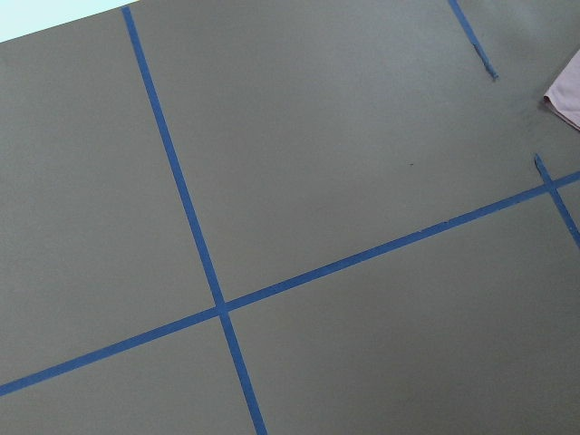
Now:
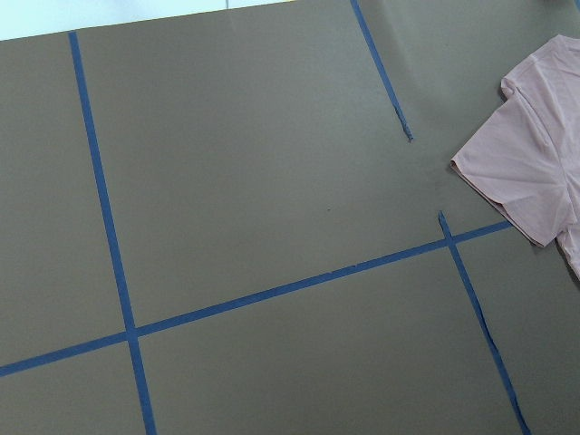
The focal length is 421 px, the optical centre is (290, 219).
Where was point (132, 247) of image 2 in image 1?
[212, 222]
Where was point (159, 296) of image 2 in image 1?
[244, 269]
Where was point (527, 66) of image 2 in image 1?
out of view
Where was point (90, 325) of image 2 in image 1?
[180, 303]
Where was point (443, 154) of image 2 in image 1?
[534, 91]
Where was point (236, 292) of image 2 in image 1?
[322, 259]
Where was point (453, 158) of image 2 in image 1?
[546, 93]
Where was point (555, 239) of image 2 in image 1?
out of view
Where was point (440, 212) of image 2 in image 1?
[536, 155]
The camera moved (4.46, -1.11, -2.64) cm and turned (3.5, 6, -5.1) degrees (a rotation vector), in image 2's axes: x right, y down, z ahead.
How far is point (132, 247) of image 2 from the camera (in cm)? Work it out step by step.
In image 1: (212, 222)
Lens distortion: small
Corrected for the turn = (212, 222) rotated by (-3.5, -6, 5.1) degrees = (164, 239)
Parallax in x = 164 − 132 = 32 px
Pixels from centre = 164 − 290 = -126 px
Depth = (focal length × move right − pixels from centre × move ahead) / parallax = (421 × 4.46 − (-126) × (-2.64)) / 32 = (1877.66 − 332.64) / 32 = 1545.02 / 32 = 48.3 cm
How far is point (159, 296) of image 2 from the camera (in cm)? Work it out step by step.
In image 1: (244, 269)
Lens distortion: small
Corrected for the turn = (244, 269) rotated by (-3.5, -6, 5.1) degrees = (193, 290)
Parallax in x = 193 − 159 = 34 px
Pixels from centre = 193 − 290 = -97 px
Depth = (focal length × move right − pixels from centre × move ahead) / parallax = (421 × 4.46 − (-97) × (-2.64)) / 34 = (1877.66 − 256.08) / 34 = 1621.58 / 34 = 47.7 cm
